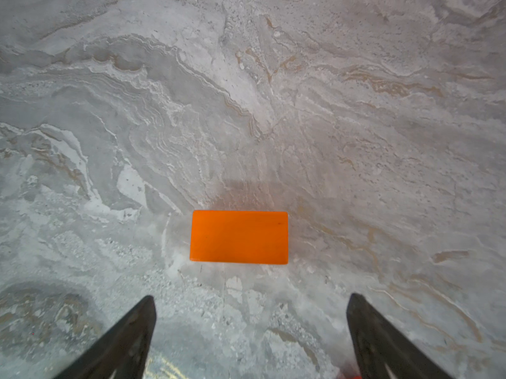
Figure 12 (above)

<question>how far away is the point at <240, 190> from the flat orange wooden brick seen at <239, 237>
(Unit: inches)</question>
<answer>Approximately 1.7 inches.</answer>
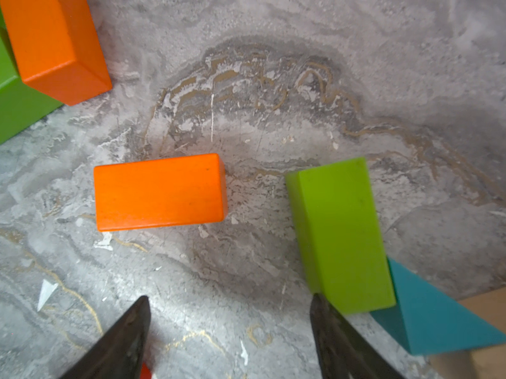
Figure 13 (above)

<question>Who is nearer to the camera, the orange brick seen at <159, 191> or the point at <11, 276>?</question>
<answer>The orange brick seen at <159, 191>.</answer>
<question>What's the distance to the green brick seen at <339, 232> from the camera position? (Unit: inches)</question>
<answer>Approximately 3.8 inches.</answer>
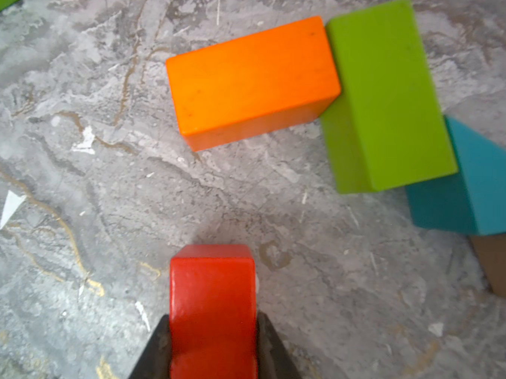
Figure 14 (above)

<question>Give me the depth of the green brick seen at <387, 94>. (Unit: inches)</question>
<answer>Approximately 3.7 inches.</answer>
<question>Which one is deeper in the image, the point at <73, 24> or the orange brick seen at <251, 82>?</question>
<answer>The point at <73, 24>.</answer>
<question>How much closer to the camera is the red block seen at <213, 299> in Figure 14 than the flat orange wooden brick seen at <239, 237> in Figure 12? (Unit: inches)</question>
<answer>1.8 inches.</answer>
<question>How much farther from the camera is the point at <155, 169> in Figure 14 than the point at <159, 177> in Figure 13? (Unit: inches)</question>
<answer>0.8 inches.</answer>
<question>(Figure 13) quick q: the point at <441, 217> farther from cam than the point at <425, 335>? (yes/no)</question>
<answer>Yes.</answer>
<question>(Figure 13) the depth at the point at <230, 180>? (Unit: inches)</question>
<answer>Approximately 4.9 inches.</answer>
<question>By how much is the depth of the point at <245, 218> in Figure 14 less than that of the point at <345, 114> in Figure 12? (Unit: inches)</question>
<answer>1.9 inches.</answer>
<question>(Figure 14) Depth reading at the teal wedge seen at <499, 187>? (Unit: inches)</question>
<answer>Approximately 3.8 inches.</answer>
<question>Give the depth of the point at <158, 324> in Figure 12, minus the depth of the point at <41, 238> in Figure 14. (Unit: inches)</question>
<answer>1.7 inches.</answer>
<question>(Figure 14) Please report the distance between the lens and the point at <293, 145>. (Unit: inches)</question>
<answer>Approximately 4.8 inches.</answer>
